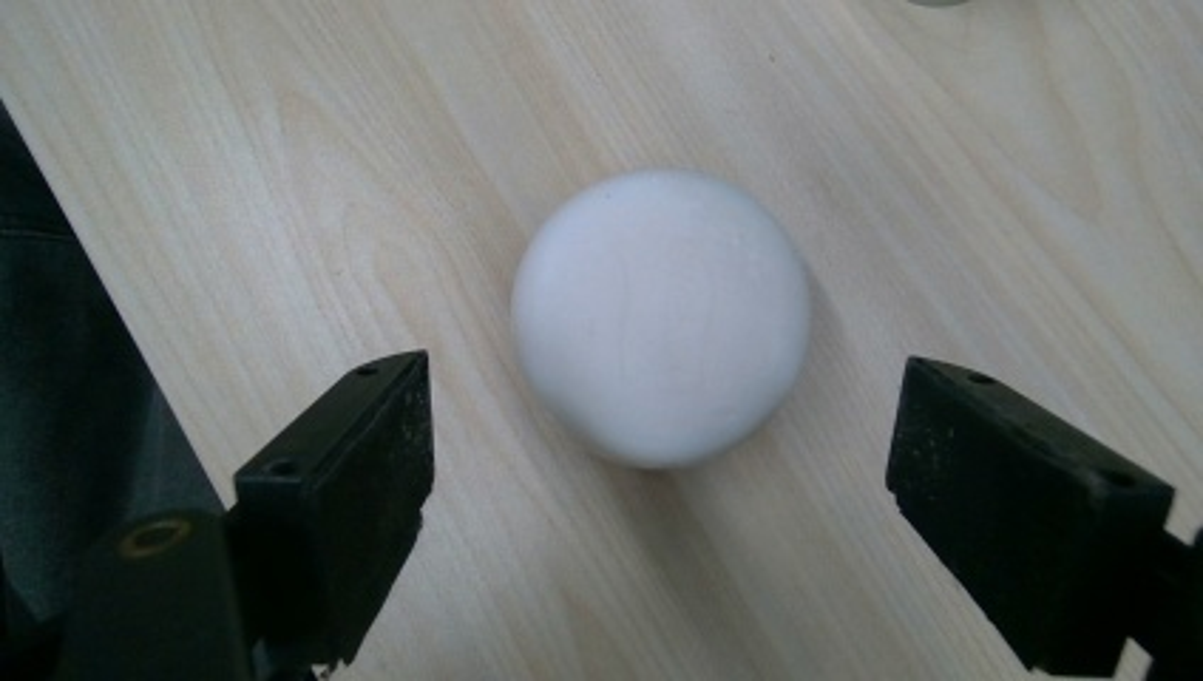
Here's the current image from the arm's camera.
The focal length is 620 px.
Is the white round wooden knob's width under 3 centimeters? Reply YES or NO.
NO.
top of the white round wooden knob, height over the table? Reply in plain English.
It reaches 3.6 centimeters.
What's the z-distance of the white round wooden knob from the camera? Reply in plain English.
Depth: 12.8 centimeters.
